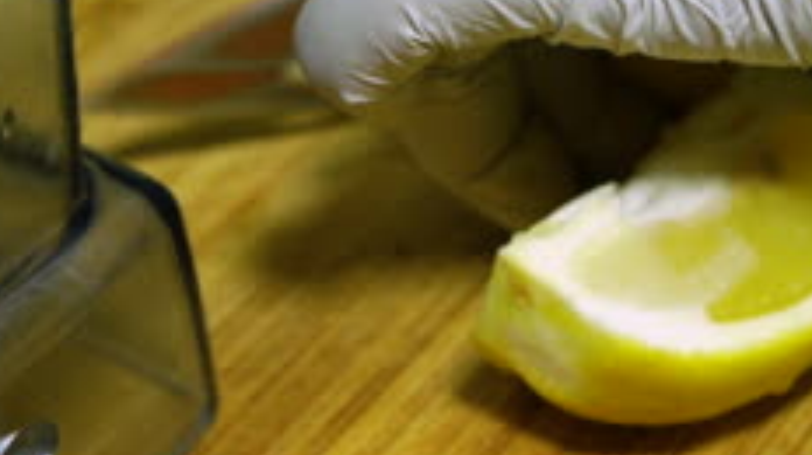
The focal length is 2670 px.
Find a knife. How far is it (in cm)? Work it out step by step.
Pixel: (222, 64)
Endpoints: (89, 106), (292, 40)
Size in pixels = √((292 - 89)² + (106 - 40)²) = 213 px
True size ≈ 3.8 cm
Distance = focal length · true size / size in pixels = 2670 · 3.8 / 213 = 47.6 cm
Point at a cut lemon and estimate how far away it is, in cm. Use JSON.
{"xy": [708, 260], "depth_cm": 40.2}
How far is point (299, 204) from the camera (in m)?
0.45
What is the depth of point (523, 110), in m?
0.43
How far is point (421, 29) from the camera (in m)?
0.39
